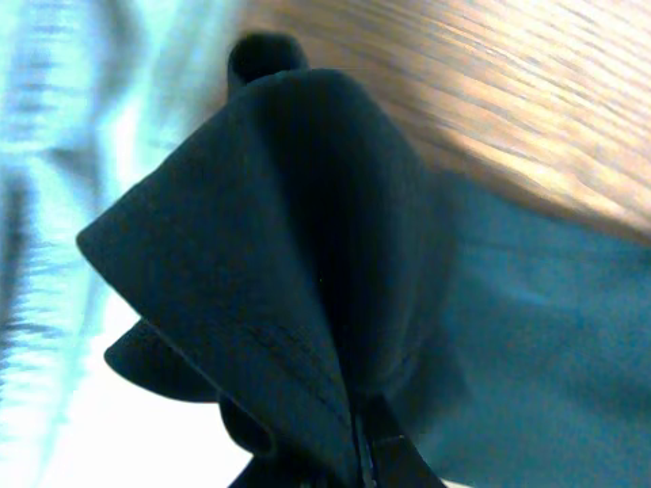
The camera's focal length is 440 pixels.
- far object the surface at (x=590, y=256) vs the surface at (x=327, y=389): the surface at (x=590, y=256)
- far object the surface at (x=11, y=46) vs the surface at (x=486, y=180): the surface at (x=486, y=180)
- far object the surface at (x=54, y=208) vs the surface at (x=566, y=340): the surface at (x=566, y=340)
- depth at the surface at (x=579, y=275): 0.193 meters
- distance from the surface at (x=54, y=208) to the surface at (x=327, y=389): 0.103 meters
